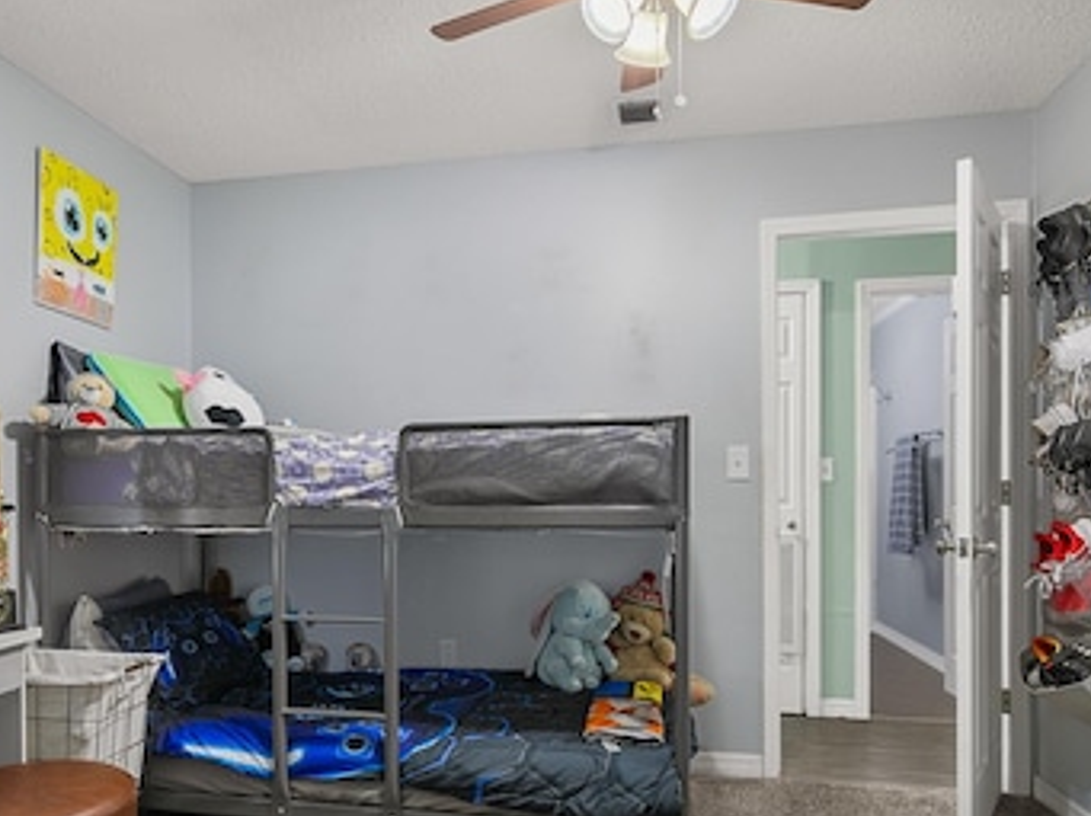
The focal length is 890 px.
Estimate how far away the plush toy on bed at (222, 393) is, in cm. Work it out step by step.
Edges: (181, 408), (263, 408)
Actual span ≈ 30.4 cm
Span in pixels = 263 - 181 = 82 px
Depth = focal length * actual span / span in pixels = 890 * 30.4 / 82 = 330.0 cm
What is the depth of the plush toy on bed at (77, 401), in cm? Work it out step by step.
Edges: (31, 418), (126, 421)
Actual span ≈ 30.7 cm
Span in pixels = sqrt((126 - 31)^2 + (421 - 418)^2) = 95 px
Depth = focal length * actual span / span in pixels = 890 * 30.7 / 95 = 287.6 cm
